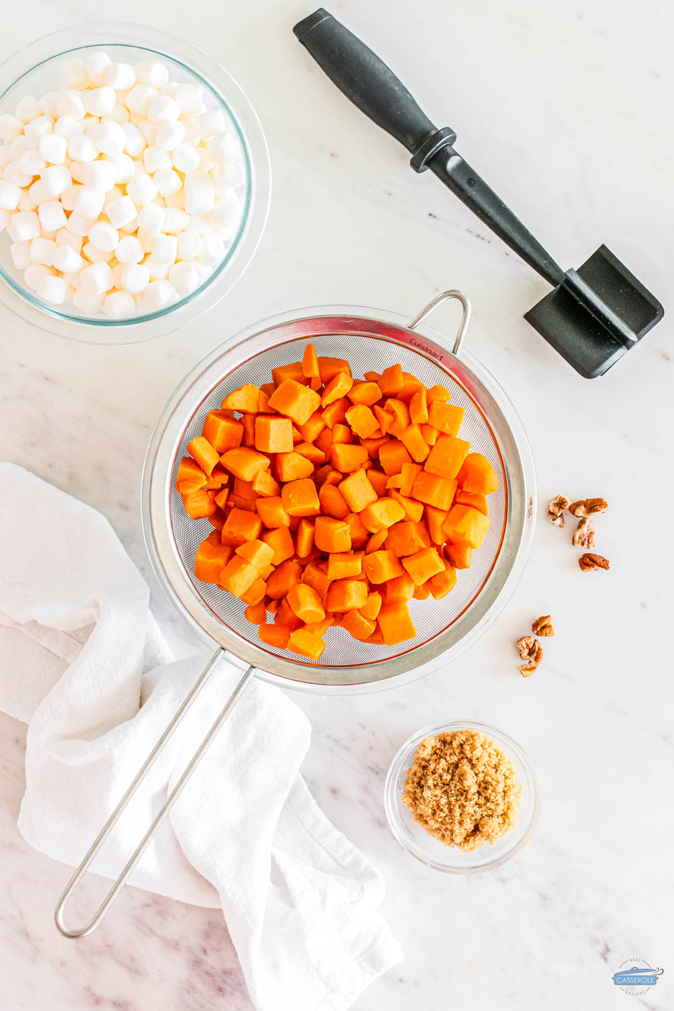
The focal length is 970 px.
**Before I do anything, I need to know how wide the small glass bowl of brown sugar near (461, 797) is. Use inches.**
3.3 in.

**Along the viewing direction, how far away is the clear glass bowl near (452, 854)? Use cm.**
54.6 cm.

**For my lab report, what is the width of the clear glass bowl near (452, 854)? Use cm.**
8.5 cm.

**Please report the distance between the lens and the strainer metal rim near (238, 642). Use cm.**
48.9 cm.

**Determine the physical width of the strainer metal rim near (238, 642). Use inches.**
7.8 in.

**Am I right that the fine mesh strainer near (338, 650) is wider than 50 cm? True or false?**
False.

